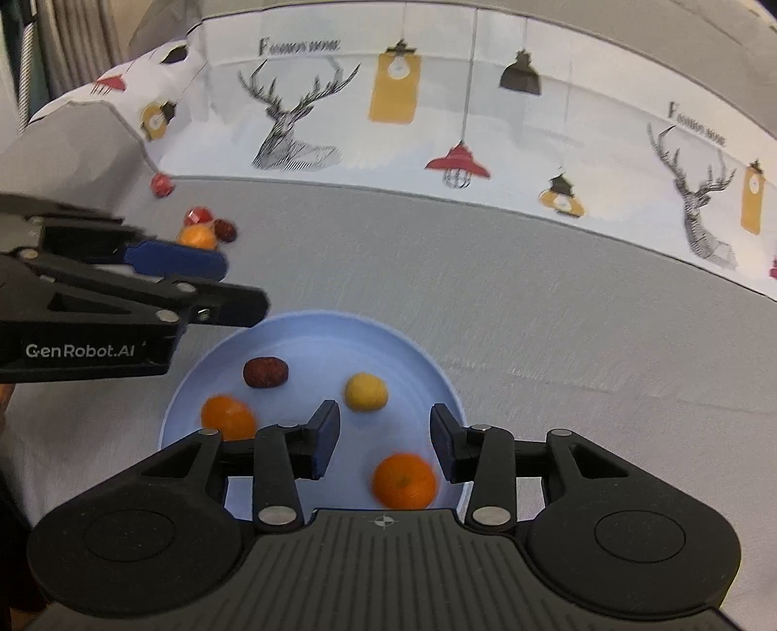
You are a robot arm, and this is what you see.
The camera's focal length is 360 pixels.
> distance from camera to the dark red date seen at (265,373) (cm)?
The dark red date seen at (265,373) sits about 24.5 cm away.
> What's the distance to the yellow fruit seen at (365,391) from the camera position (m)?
Around 0.232 m.
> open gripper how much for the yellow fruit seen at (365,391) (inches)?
Something like 1.2 in.
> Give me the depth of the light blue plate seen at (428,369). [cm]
Roughly 24.2 cm from the viewpoint.
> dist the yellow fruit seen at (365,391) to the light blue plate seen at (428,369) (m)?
0.044 m
